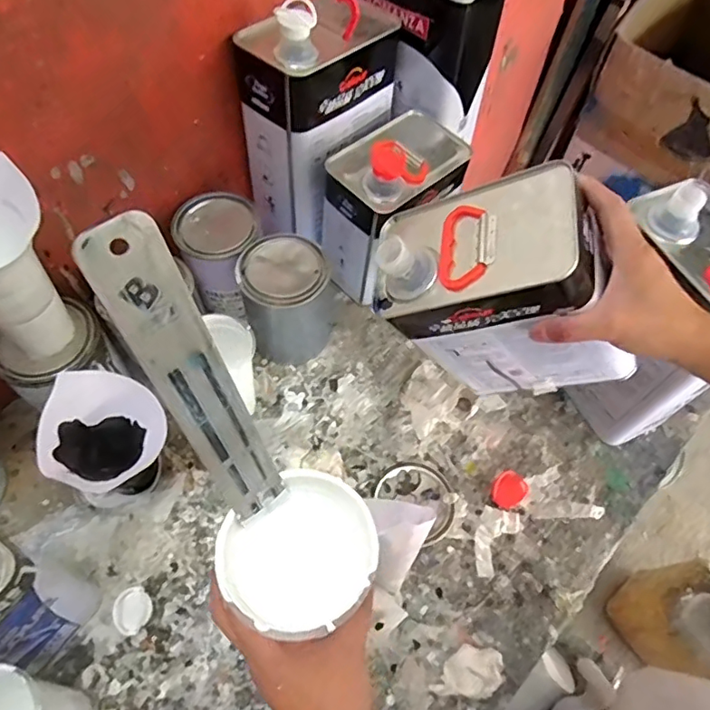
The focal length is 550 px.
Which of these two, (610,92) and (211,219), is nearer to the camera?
(211,219)

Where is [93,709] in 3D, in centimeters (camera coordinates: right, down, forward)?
(-24.6, 33.3, 51.3)

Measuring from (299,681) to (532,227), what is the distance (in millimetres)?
336

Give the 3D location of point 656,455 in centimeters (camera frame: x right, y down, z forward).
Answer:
(36.7, 12.2, 66.6)

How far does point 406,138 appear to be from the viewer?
2.276ft

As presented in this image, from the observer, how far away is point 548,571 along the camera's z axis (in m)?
0.587

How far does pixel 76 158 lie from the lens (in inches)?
21.28

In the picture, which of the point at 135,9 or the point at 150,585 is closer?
the point at 135,9

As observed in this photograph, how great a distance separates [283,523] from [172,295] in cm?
15.9

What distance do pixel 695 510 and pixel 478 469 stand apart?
3.683 feet

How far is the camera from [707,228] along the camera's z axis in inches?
20.61

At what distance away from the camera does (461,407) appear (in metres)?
0.684

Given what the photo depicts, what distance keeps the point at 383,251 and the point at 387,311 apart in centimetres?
4.9

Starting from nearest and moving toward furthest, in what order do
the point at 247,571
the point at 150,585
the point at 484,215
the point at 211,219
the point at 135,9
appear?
1. the point at 247,571
2. the point at 484,215
3. the point at 135,9
4. the point at 150,585
5. the point at 211,219

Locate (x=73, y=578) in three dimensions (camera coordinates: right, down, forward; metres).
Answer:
(-0.293, 0.232, 0.568)

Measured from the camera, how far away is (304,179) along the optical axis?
655 mm

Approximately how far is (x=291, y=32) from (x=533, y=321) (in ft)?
1.240

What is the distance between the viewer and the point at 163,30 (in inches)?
20.56

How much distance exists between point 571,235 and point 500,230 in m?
0.057

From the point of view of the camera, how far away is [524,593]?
0.576m

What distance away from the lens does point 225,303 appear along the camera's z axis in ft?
2.322

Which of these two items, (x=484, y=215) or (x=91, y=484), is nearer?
(x=484, y=215)

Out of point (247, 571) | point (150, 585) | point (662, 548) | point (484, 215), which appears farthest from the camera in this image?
point (662, 548)
